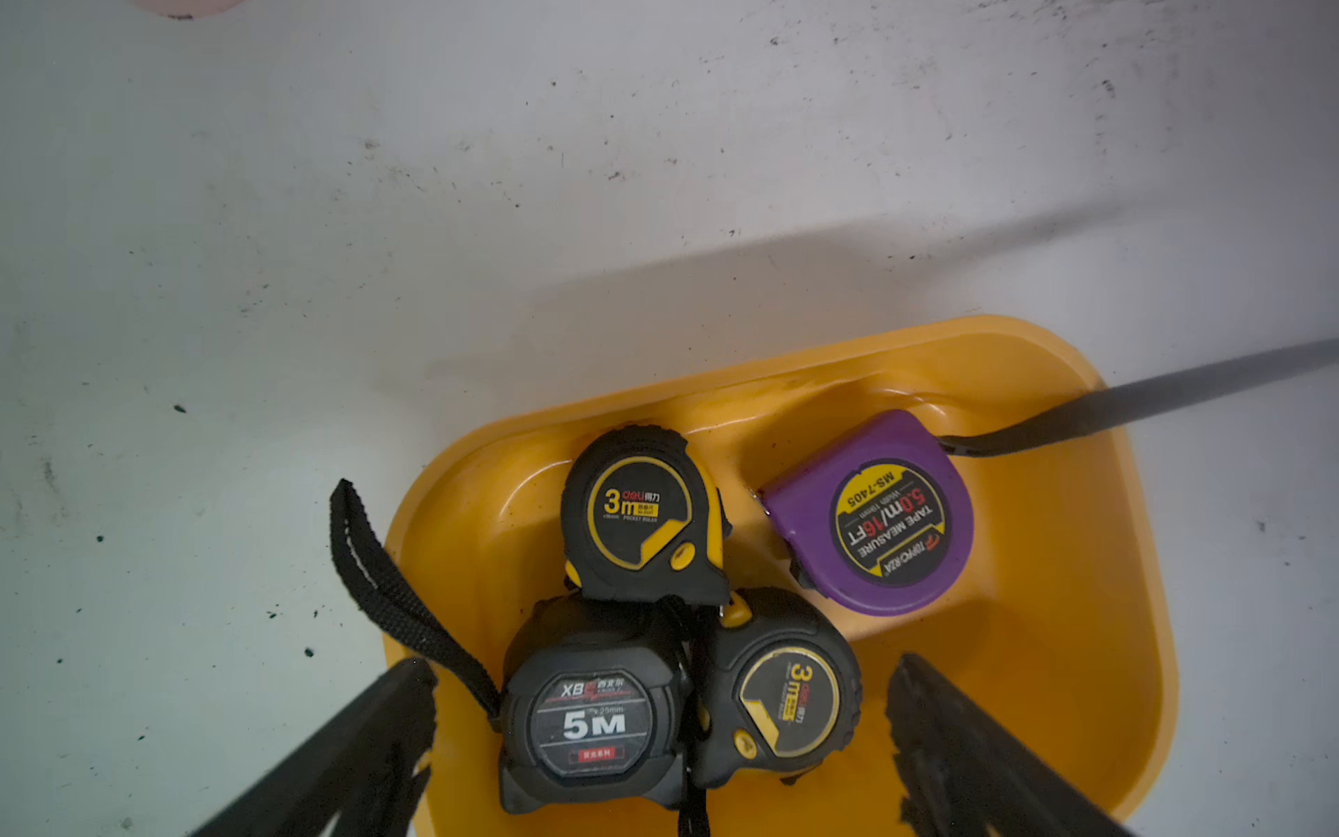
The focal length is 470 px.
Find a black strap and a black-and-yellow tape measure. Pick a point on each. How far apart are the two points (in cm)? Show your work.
Black strap: at (1099, 411), depth ≈ 15.1 cm
Black-and-yellow tape measure: at (644, 518), depth ≈ 16.8 cm
Gap in the image plane ≈ 15.1 cm
Depth gap = 16.8 - 15.1 = 1.7 cm
Straight-line distance = √(gap in the image plane² + depth gap²) = √(15.1² + 1.7²) = 15.2 cm
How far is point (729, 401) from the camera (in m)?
0.195
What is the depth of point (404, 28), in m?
0.211
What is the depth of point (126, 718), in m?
0.193
